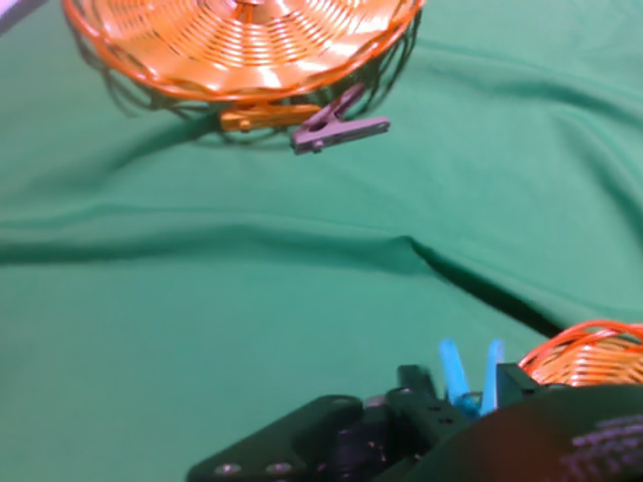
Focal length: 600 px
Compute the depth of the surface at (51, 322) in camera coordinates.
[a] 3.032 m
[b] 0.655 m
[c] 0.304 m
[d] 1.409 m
c
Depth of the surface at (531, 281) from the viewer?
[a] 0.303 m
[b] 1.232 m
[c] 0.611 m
a
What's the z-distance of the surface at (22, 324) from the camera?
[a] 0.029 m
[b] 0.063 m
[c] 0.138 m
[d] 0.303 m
d
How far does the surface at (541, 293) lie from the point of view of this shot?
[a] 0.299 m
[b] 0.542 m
a
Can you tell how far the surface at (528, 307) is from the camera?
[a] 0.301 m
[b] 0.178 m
a
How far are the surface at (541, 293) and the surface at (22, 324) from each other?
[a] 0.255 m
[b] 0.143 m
a
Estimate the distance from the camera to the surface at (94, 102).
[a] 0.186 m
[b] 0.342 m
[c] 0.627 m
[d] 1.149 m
b
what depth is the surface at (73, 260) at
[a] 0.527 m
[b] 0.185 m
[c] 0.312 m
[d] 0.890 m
c
